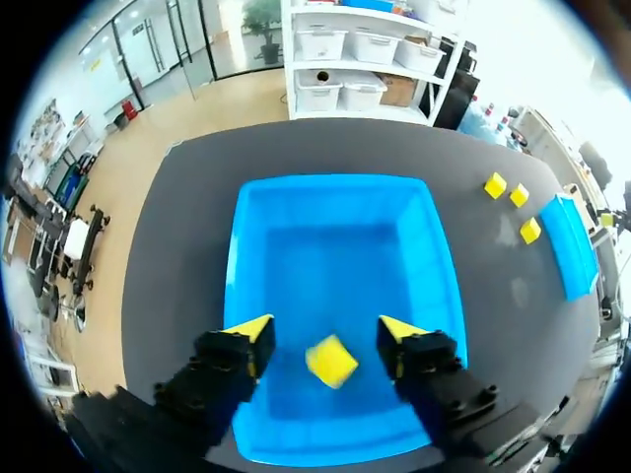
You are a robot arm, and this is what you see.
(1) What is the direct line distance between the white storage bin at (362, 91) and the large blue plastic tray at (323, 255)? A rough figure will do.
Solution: 1396 mm
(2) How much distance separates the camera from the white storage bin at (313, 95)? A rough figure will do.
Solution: 1144 mm
